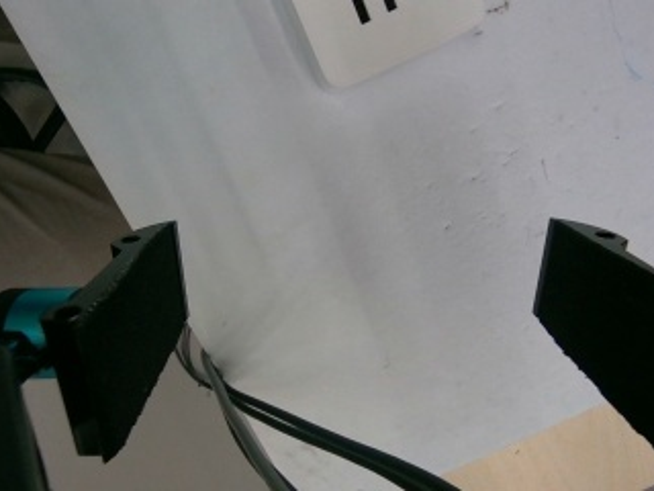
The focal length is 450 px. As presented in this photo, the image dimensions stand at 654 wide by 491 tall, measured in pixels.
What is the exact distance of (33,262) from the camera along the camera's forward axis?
0.361 metres

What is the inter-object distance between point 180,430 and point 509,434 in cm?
86.6

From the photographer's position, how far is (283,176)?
0.838ft

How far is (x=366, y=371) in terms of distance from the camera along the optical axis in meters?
0.293

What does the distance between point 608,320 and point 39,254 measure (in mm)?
403

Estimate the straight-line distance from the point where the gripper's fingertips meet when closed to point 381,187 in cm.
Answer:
15.8

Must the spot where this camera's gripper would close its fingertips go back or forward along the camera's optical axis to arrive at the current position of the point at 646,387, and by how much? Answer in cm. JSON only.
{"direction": "back", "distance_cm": 3.5}

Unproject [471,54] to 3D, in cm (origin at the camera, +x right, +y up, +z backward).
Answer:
(8.1, 10.7, -24.9)

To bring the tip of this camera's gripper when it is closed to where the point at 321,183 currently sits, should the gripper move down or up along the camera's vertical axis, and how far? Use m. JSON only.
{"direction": "up", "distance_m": 0.043}

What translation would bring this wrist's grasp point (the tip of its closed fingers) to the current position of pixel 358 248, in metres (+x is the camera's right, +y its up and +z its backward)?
(0.013, 0.004, -0.158)

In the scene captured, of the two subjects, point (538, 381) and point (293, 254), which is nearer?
point (293, 254)

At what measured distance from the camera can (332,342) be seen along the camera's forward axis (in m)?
0.285

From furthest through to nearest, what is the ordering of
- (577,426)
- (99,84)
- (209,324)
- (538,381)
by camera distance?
(577,426)
(538,381)
(209,324)
(99,84)

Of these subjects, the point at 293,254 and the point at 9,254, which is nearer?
the point at 293,254

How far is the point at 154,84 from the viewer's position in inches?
9.28

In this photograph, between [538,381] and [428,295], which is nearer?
[428,295]

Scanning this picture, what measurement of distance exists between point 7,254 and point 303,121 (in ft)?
0.924

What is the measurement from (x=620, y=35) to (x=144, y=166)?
281 millimetres

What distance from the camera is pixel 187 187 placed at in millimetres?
251

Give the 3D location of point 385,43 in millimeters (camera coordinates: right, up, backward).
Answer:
(28, 98, -216)

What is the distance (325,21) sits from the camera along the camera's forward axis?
21.1 centimetres

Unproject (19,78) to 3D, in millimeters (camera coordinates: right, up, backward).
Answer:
(-484, 262, -681)

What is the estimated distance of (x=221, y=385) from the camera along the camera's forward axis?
10.50 inches

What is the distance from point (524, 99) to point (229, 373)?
0.800 ft

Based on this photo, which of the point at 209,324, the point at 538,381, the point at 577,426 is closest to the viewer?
the point at 209,324

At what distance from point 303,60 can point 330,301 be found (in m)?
0.141

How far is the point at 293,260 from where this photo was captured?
26.9 centimetres
